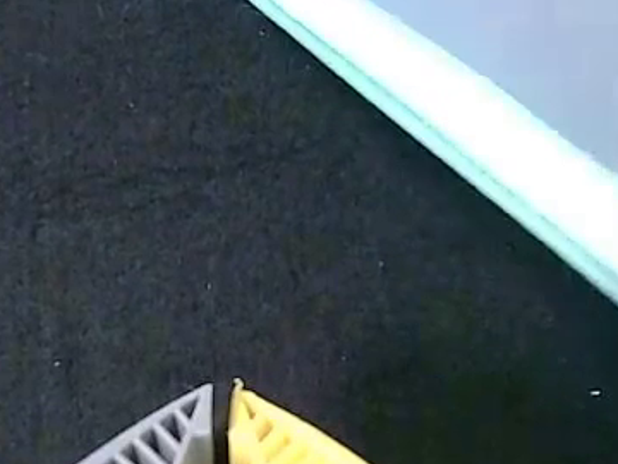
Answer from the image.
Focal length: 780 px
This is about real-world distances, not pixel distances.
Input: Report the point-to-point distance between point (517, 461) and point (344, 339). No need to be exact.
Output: approx 4 cm
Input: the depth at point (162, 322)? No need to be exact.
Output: That's 18 cm.
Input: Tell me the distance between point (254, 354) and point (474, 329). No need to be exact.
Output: 5 cm or so.
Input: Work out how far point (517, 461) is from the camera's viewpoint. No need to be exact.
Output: Depth: 16 cm.
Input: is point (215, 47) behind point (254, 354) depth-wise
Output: Yes.
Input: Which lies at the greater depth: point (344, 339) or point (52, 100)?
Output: That would be point (52, 100).
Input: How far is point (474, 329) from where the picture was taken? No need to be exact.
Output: I'd estimate 17 cm.
